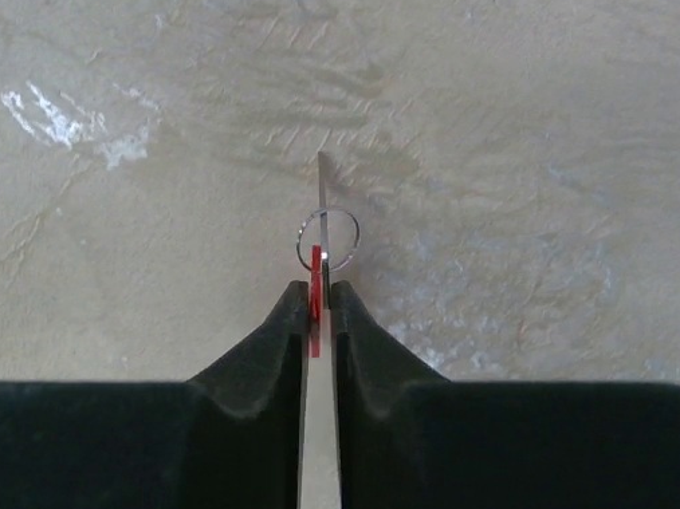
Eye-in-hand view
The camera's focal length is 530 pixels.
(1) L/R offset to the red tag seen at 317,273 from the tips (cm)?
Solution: 0.1 cm to the left
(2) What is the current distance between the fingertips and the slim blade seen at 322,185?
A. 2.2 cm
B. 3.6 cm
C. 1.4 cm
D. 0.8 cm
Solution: B
